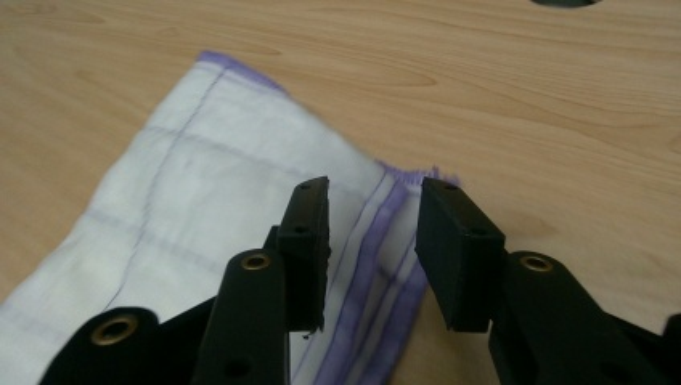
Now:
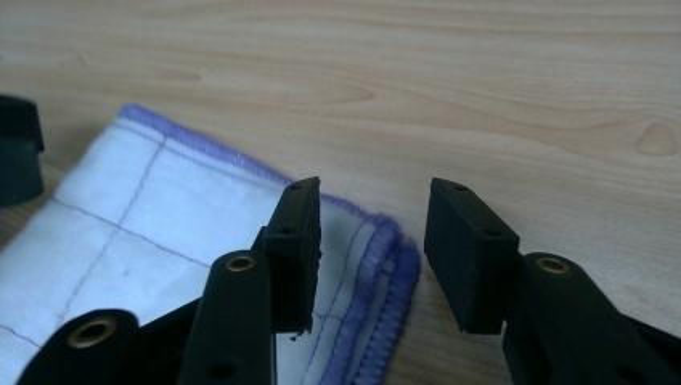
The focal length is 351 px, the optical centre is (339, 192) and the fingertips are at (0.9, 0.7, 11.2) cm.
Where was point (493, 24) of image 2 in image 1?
[549, 34]
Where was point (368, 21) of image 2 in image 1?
[435, 21]
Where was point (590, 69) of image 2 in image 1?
[634, 79]
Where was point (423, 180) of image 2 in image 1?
[476, 155]
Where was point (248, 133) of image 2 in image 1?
[321, 103]
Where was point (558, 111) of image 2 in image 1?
[601, 111]
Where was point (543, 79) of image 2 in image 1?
[591, 84]
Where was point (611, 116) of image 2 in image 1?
[649, 119]
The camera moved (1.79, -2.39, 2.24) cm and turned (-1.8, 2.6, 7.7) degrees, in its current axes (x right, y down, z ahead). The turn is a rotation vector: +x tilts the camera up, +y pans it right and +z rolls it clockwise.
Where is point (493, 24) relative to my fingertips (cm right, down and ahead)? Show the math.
Same point in image 1: (549, 34)
Lens distortion: small
With the camera's turn undone = (549, 34) rotated by (1.8, -2.6, -7.7) degrees = (508, -1)
Parallax in y = -1 - 24 = -25 px
Pixels from centre = -1 - 192 = -193 px
Depth = (focal length * move down - pixels from centre * move ahead) / parallax = (351 * (-2.39) - (-193) * 2.24) / (-25) = (-838.89 - (-432.32)) / (-25) = -406.57 / (-25) = 16.3 cm
Right of the camera = (x - centre x) * depth / focal length = (493 - 339) * 16.3 / 351 = 7.2 cm
Down from the camera = (y - centre y) * depth / focal length = (24 - 192) * 16.3 / 351 = -7.8 cm
From the fingertips = (right, down, depth) - fingertips = (7.2, -7.8, 16.3) - (0.9, 0.7, 11.2) = (6.3, -8.5, 5.1) cm
Between the fingers? no
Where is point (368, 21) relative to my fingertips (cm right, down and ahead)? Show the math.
Same point in image 1: (435, 21)
Lens distortion: small
With the camera's turn undone = (435, 21) rotated by (1.8, -2.6, -7.7) degrees = (395, -1)
Parallax in x = 395 - 368 = 27 px
Pixels from centre = 395 - 339 = 56 px
Depth = (focal length * move right - pixels from centre * move ahead) / parallax = (351 * 1.79 - 56 * 2.24) / 27 = (628.29 - 125.44) / 27 = 502.85 / 27 = 18.6 cm
Right of the camera = (x - centre x) * depth / focal length = (368 - 339) * 18.6 / 351 = 1.5 cm
Down from the camera = (y - centre y) * depth / focal length = (21 - 192) * 18.6 / 351 = -9.1 cm
From the fingertips = (right, down, depth) - fingertips = (1.5, -9.1, 18.6) - (0.9, 0.7, 11.2) = (0.6, -9.8, 7.4) cm
Between the fingers? no
